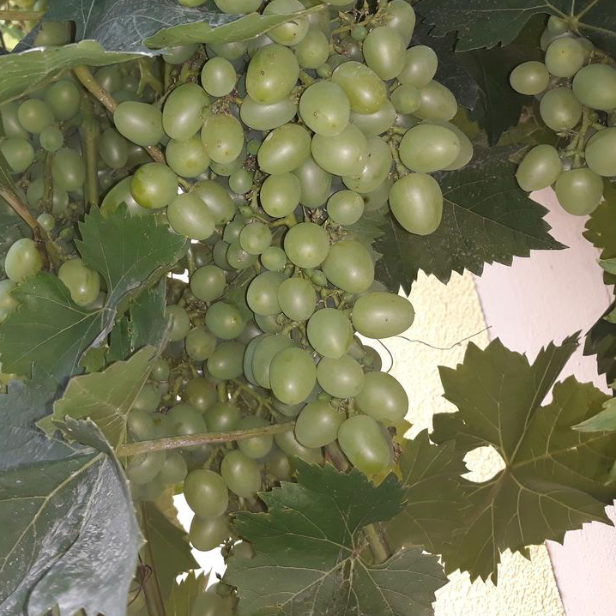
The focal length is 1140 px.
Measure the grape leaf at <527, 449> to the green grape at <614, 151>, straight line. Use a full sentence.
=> distance from the grape leaf at <527, 449> to the green grape at <614, 151> is roughly 5.4 inches
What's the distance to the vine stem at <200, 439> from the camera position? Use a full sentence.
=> The distance from the camera to the vine stem at <200, 439> comes out to 16.0 inches.
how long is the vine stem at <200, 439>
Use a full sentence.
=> The overall length of the vine stem at <200, 439> works out to 2.5 inches.
